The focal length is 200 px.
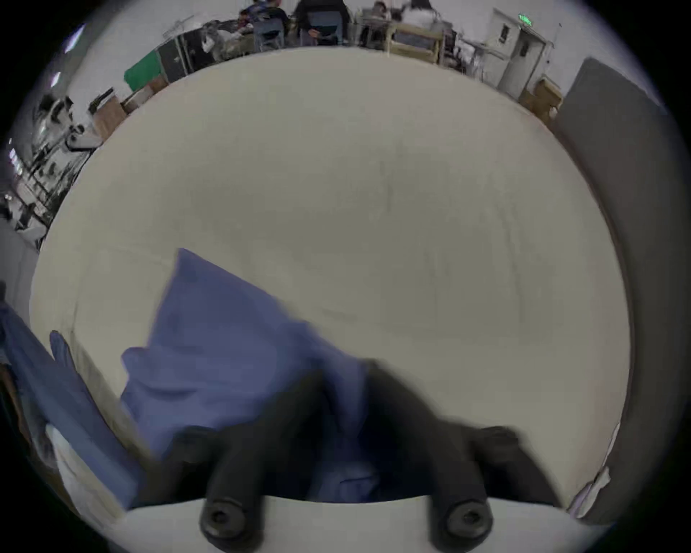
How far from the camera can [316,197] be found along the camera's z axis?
0.173 meters

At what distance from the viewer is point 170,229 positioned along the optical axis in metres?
0.170

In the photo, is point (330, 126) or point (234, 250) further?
point (330, 126)

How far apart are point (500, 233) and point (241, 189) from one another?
27.0 cm

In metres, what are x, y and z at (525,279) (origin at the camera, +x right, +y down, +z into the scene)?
(0.188, 0.002, 0.160)

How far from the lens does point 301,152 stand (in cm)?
18.7

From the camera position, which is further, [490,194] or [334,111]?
[334,111]

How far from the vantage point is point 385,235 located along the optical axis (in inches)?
6.56

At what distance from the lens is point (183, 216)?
172 millimetres

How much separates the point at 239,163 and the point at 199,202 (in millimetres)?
61

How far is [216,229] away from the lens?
0.551 feet

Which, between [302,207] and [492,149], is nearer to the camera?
[302,207]

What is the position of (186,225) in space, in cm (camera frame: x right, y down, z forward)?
(-16.7, -5.5, 17.0)

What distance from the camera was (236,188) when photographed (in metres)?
0.176

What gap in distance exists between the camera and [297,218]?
169 millimetres

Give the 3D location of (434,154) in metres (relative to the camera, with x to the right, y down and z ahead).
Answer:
(0.104, -0.143, 0.197)

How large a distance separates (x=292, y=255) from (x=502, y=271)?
0.197 metres

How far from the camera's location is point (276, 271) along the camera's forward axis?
0.523 ft

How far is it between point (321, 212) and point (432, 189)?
11.1 centimetres

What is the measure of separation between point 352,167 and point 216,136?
0.686 ft

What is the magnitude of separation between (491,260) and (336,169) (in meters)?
0.174
